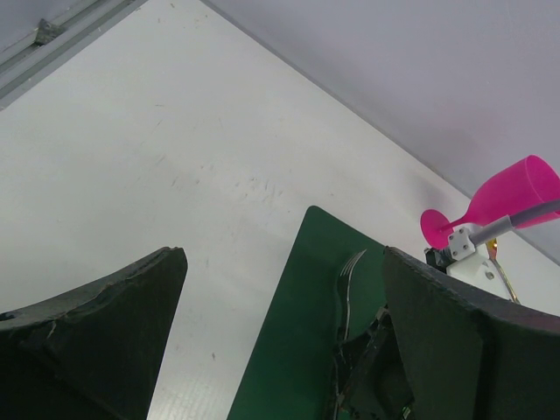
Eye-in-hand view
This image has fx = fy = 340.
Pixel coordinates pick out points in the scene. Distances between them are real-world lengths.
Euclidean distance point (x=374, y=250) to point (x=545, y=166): 24 cm
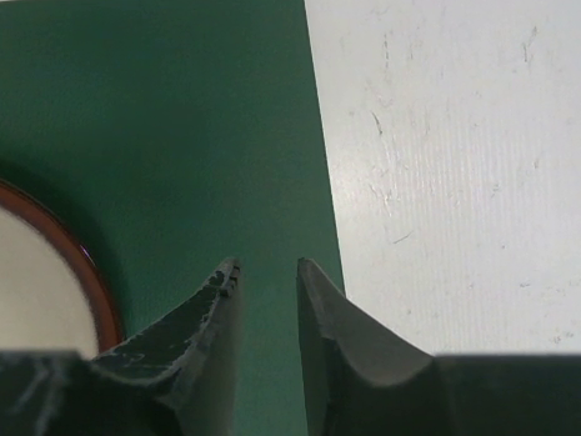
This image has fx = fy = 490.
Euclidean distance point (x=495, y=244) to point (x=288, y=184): 14 cm
